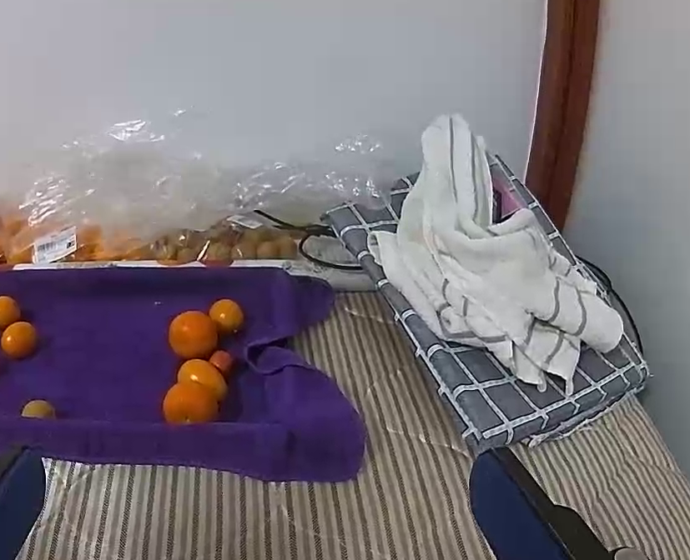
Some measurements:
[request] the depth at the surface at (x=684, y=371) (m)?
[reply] ~0.463 m
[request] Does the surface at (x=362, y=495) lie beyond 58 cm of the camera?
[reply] No
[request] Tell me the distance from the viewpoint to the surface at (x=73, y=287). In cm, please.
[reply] ~46.9 cm
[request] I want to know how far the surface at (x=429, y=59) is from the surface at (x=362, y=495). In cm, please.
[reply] ~51.2 cm
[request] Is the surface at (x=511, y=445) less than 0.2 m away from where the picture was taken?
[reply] No
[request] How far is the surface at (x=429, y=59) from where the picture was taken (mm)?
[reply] ~604 mm
